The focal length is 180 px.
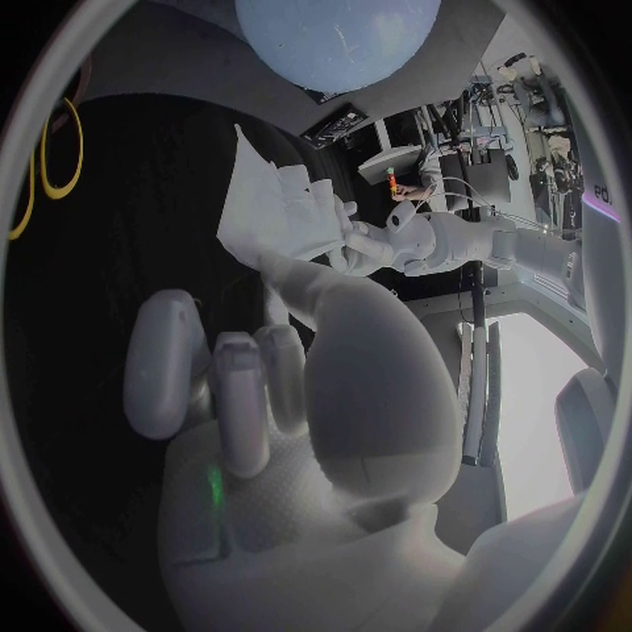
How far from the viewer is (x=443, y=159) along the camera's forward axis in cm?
89.9
